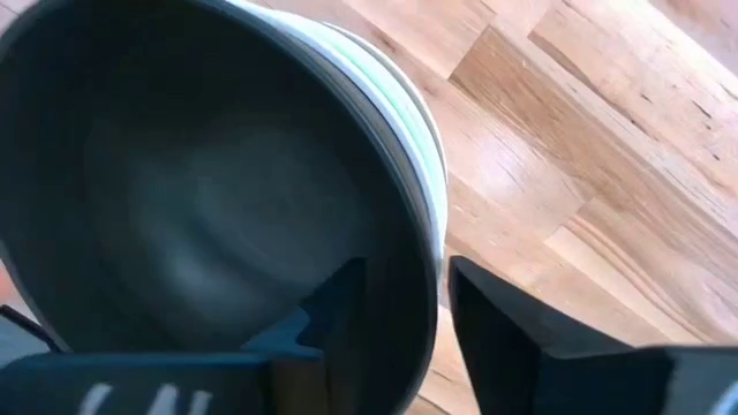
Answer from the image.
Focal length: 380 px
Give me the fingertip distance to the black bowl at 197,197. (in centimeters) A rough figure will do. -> approx. 9 cm
